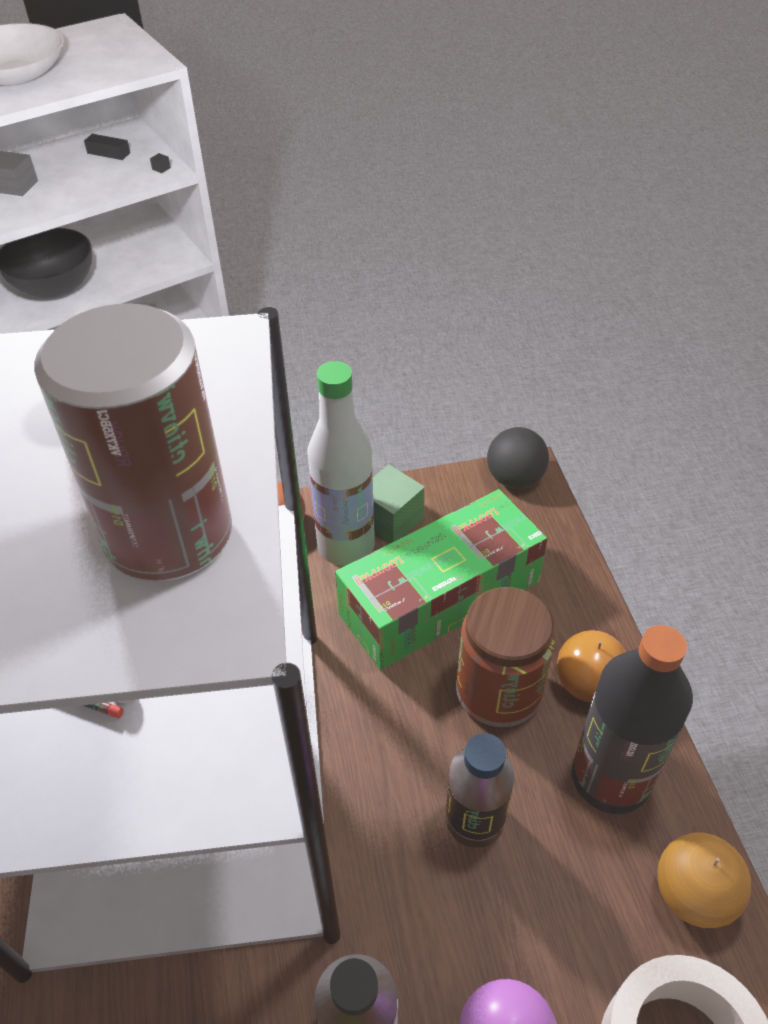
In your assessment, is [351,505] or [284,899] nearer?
[284,899]

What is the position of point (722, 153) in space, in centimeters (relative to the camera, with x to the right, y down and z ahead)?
(100.6, -106.6, 271.2)

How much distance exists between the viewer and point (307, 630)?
0.855 metres

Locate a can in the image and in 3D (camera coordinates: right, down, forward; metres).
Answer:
[138,437], at (-0.100, -0.030, 0.373)

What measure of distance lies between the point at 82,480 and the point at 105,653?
8.2cm

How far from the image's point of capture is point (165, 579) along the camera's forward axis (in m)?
0.443

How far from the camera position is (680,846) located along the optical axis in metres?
0.689

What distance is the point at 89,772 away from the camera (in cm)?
58.3

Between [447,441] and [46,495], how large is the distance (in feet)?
4.845

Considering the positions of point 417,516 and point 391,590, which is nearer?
point 391,590

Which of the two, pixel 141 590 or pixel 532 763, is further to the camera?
pixel 532 763

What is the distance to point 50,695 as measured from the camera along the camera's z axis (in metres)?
0.408

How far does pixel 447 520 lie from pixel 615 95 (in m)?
2.588

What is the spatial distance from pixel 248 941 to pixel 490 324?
172.0cm

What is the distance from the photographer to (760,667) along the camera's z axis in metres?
1.554

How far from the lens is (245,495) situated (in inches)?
19.13

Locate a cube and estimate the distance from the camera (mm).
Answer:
(396, 503), 925 mm

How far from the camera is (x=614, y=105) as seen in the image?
9.591 feet

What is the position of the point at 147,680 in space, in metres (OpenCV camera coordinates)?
(-0.107, 0.076, 0.412)
